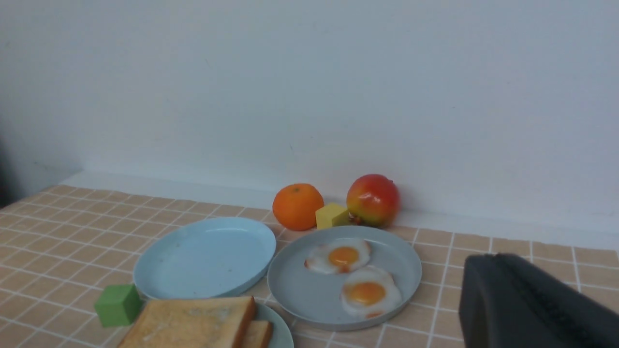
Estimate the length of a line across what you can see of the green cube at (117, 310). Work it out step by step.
Actual size: about 4.6 cm
Edges: (116, 285), (119, 325)
Apparent size = sqrt((119 - 116)^2 + (325 - 285)^2) = 40 px
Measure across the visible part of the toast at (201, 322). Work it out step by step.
Actual size: about 11.6 cm
Edges: (136, 322), (250, 322)
Apparent size = 250 - 136 = 114 px
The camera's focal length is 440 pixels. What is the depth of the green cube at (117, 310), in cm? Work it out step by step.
Distance = focal length * actual size / apparent size = 440 * 4.6 / 40 = 50.6 cm
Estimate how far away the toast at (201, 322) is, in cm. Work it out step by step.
Distance = focal length * actual size / apparent size = 440 * 11.6 / 114 = 44.8 cm
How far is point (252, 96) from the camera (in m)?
0.694
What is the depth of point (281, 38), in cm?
63.0
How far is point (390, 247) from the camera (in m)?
0.585
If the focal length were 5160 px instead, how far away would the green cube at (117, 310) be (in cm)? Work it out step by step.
Distance = focal length * actual size / apparent size = 5160 * 4.6 / 40 = 593.4 cm
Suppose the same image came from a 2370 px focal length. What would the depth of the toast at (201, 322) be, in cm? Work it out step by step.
Distance = focal length * actual size / apparent size = 2370 * 11.6 / 114 = 241.2 cm
